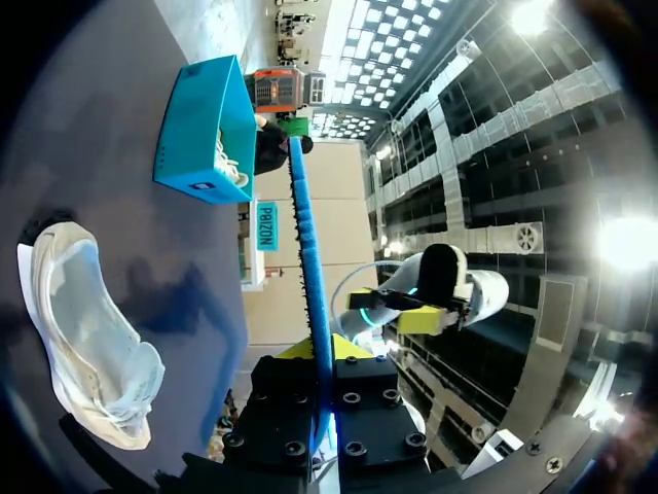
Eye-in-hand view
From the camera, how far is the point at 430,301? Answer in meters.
The camera is 0.269 m from the point at 430,301.
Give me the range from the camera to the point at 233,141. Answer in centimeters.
65.1 cm.
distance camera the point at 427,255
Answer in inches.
11.4 in or so.
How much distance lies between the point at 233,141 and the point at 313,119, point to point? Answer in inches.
About 289.6 in apart.
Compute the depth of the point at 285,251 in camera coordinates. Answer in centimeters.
It's about 228.5 cm away.
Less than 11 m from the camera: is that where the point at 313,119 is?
Yes.
